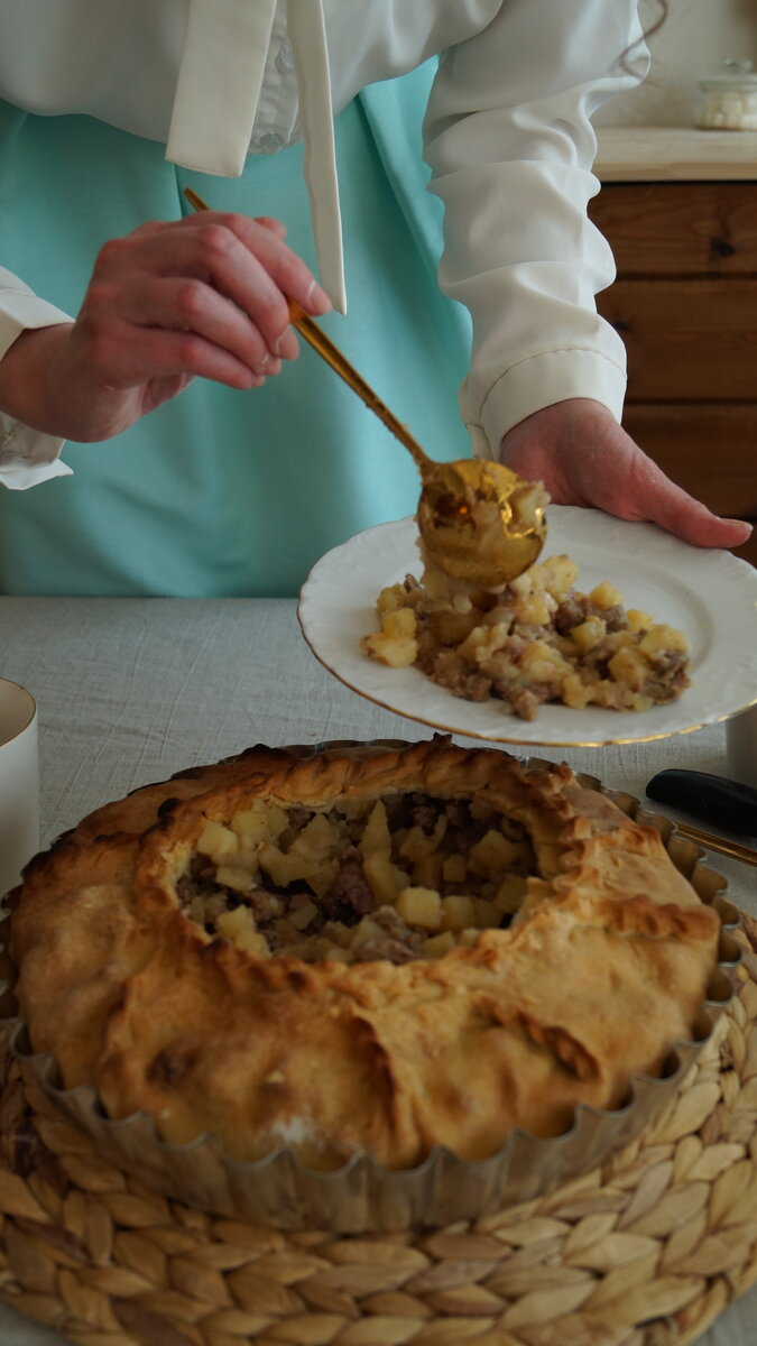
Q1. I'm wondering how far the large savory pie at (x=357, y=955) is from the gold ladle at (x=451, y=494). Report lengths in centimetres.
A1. 19.6

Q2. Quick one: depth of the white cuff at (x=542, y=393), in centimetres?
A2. 102.4

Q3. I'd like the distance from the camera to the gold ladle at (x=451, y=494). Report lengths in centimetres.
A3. 80.4

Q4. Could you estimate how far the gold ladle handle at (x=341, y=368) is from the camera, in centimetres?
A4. 81.6

